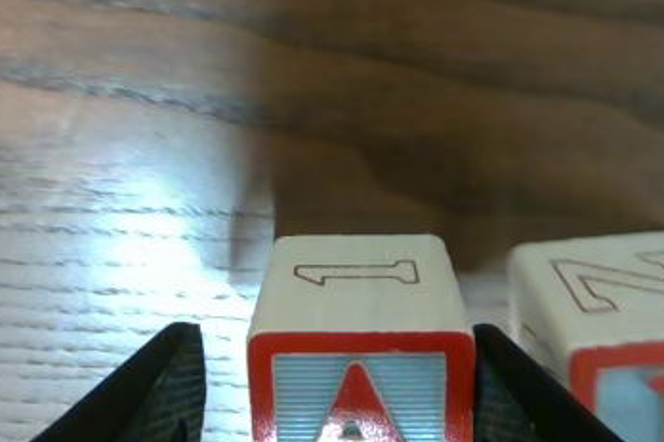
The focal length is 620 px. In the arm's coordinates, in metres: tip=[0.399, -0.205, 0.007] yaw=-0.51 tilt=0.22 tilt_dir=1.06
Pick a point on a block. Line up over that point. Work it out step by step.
Block: at (363, 340)
Going straight down, the gripper lands at: (321, 356)
Error right in the image ~ 0.005 m
Error up in the image ~ 0.012 m
Image right, in the arm's axes = (cos(yaw), sin(yaw)) = (cos(-0.51), sin(-0.51)) = (0.873, -0.488)
Image up, in the arm's axes = (-sin(yaw), cos(yaw)) = (0.488, 0.873)
Move = error right * image right + error up * image up = 0.005 * (0.873, -0.488) + 0.012 * (0.488, 0.873) = (0.010, 0.008) m
Goal = tip + move = (0.399, -0.205) + (0.010, 0.008) = (0.409, -0.197) m
Distance to move = sqrt(0.010**2 + 0.008**2) = 0.013 m
Already lined up (within 0.02 m)? 0.013 < 0.02, so yes
